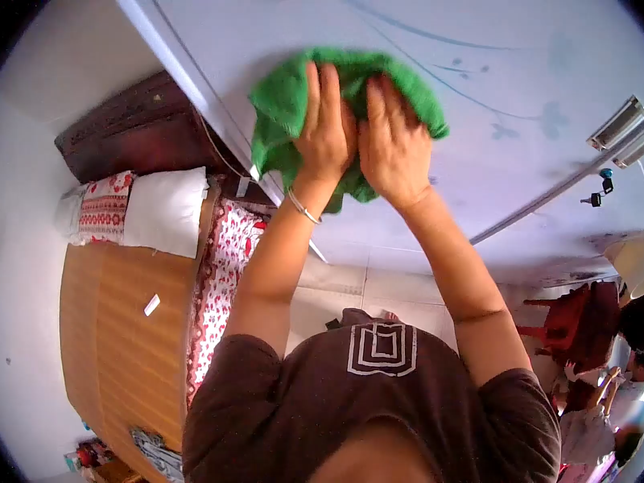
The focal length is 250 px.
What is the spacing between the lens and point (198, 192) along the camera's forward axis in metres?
1.09

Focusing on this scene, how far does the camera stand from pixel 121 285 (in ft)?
3.84

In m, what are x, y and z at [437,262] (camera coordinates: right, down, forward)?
(0.144, 0.025, 0.285)

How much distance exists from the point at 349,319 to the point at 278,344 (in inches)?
9.61

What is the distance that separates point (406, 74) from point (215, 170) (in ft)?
3.79

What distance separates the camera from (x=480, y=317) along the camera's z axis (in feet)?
0.88

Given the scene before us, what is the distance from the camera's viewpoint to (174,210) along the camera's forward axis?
3.632ft

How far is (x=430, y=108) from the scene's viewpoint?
178mm

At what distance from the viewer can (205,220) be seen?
110.4 cm

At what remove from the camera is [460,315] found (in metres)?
0.29

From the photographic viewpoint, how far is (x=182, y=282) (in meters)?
1.08

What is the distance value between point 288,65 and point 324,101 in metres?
0.06

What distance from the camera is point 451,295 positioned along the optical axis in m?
0.29

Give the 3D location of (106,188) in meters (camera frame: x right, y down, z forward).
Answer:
(-1.488, -0.385, 1.193)

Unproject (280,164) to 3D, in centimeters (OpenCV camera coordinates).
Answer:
(-6.1, -11.2, 34.3)

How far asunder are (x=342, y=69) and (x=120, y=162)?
1735mm
